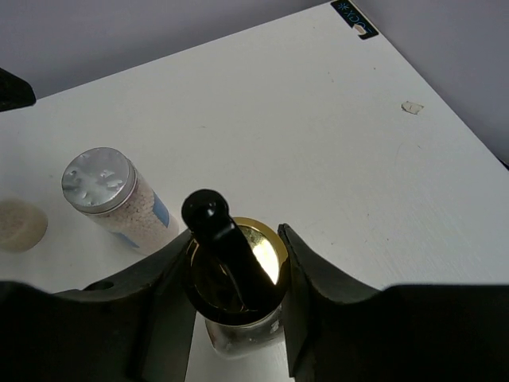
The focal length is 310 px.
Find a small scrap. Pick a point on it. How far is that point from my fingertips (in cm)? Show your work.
Where the fingertips would meet: pixel (241, 230), depth ≈ 14.9 cm
Small scrap: pixel (411, 106), depth ≈ 45.4 cm
Forward = object depth − fingertip depth = 45.4 − 14.9 = 30.5 cm
Right of the fingertips ≈ 23.7 cm
Down from the fingertips ≈ -14.8 cm
Total distance = √(forward² + right² + down²) = √(30.5² + 23.7² + (-14.8)²) = 41.4 cm
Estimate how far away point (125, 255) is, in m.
0.377
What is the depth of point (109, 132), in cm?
45.7
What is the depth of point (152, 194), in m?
0.305
